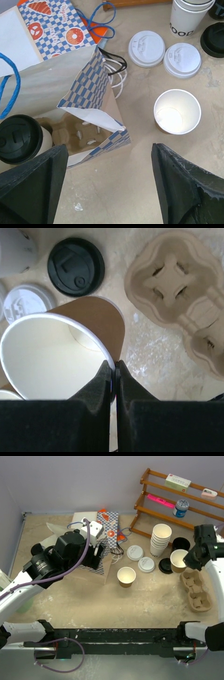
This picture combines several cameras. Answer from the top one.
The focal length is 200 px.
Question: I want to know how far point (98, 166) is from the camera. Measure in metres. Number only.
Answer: 0.448

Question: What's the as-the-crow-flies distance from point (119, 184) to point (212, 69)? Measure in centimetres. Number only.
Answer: 35.1

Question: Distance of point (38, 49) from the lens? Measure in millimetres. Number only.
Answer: 502

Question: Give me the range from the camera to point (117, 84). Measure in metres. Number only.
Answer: 0.472

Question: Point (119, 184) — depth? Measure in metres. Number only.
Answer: 0.435

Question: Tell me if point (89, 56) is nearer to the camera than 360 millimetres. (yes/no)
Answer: Yes.

